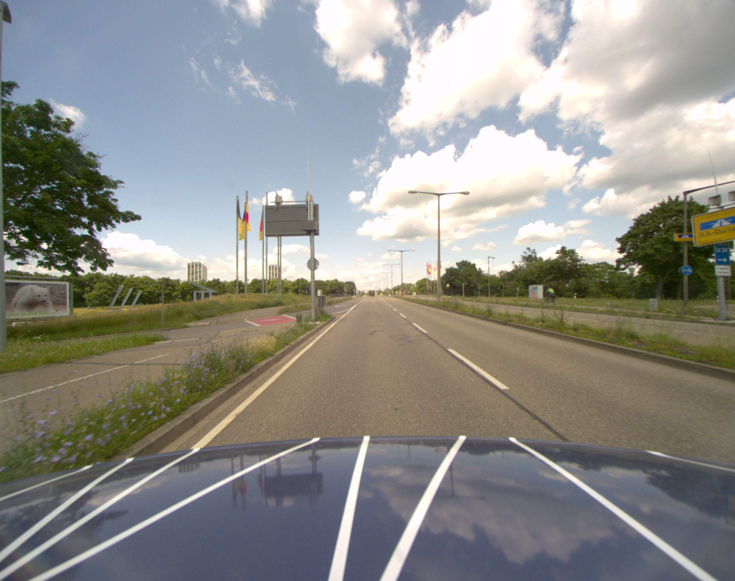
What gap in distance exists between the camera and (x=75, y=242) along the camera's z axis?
43.6ft

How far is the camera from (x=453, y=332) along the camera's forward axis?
10666 millimetres

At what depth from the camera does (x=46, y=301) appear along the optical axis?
39.8 meters

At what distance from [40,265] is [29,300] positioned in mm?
34431

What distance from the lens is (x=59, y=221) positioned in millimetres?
13034

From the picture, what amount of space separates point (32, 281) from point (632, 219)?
86369mm

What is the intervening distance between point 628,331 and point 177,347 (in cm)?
1254

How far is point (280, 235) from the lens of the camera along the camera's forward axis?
537 inches

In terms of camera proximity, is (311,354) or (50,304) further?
(50,304)

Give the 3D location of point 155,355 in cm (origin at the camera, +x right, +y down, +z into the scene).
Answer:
(-562, 172, 746)

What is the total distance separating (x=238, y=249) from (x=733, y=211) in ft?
188

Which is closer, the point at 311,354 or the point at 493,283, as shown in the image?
the point at 311,354

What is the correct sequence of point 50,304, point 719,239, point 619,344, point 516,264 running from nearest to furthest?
point 619,344 < point 719,239 < point 50,304 < point 516,264

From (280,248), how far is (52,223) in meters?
45.9

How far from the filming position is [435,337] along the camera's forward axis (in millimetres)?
9779

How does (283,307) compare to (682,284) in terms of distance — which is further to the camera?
(682,284)

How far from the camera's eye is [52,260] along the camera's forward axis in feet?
47.6

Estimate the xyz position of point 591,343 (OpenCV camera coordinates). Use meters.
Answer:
(5.66, 1.34, 7.14)

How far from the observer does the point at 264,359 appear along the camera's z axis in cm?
634

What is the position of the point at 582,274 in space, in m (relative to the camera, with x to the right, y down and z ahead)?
(39.77, -2.85, 52.44)

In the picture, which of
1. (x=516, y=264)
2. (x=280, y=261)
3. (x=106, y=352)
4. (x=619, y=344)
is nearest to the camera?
(x=619, y=344)

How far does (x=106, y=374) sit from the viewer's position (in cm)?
550

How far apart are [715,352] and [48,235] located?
72.0 feet
